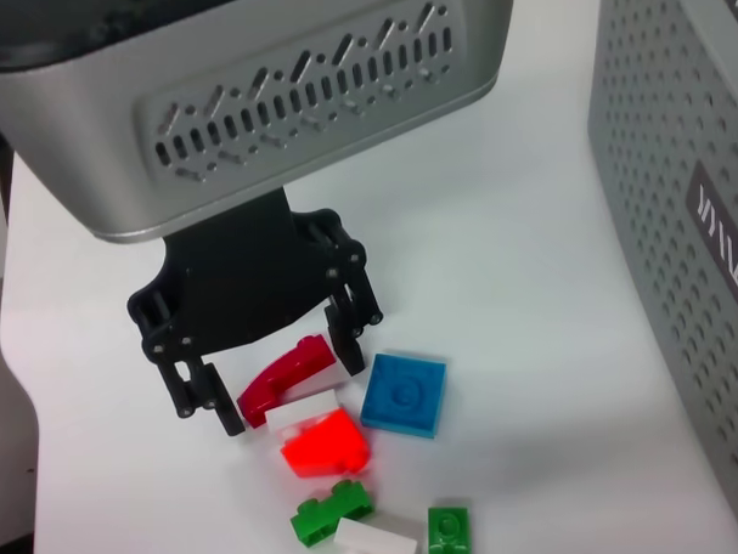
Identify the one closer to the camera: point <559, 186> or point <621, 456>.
point <621, 456>
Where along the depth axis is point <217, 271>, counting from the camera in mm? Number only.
233
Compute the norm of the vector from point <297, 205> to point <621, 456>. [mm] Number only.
197
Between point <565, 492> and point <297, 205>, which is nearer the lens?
point <565, 492>
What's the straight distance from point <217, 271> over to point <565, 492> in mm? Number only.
162
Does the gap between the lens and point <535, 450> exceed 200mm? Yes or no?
Yes
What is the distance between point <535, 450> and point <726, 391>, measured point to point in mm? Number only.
83
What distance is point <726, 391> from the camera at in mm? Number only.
242
